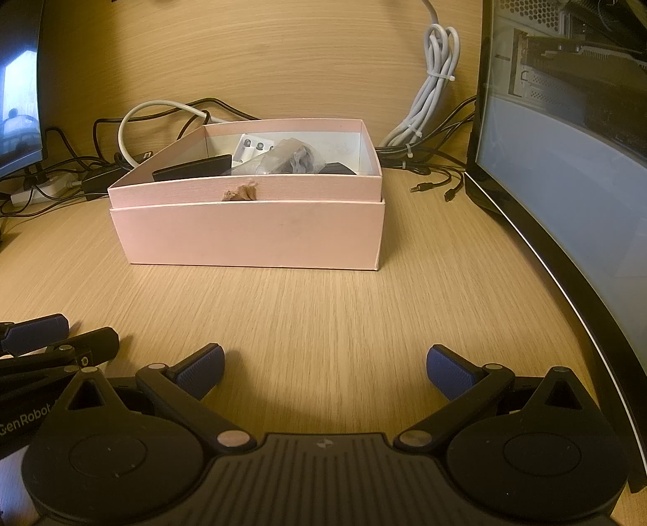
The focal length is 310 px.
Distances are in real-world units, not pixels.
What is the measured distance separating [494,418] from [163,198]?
0.209 m

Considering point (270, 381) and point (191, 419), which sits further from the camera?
point (270, 381)

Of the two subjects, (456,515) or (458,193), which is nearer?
(456,515)

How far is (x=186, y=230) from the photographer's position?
19.7 centimetres

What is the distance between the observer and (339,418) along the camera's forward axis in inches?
5.03

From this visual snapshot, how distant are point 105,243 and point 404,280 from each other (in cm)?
27.2

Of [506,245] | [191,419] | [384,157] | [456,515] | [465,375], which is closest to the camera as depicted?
[456,515]

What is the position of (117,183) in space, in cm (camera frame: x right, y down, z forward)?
(-15.5, -6.2, 19.0)

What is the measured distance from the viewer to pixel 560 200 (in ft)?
0.553

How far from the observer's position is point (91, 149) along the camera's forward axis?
385mm

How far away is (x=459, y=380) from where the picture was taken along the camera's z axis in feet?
0.316

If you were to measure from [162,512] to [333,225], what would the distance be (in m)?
0.172

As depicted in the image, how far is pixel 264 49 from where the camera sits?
1.037ft

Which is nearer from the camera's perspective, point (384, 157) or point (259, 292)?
point (259, 292)

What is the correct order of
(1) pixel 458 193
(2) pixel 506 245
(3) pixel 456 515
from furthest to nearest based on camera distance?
(1) pixel 458 193, (2) pixel 506 245, (3) pixel 456 515

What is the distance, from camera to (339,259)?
0.675ft

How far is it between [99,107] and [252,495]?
54.1cm

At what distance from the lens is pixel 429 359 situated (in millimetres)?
135

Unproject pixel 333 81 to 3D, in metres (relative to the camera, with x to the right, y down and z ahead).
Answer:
(0.012, -0.227, 0.340)

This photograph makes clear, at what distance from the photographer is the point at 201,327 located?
0.171 m

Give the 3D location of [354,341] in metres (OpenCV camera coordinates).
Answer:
(0.017, 0.043, 0.164)

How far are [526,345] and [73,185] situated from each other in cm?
62.4

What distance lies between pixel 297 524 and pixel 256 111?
41.8cm
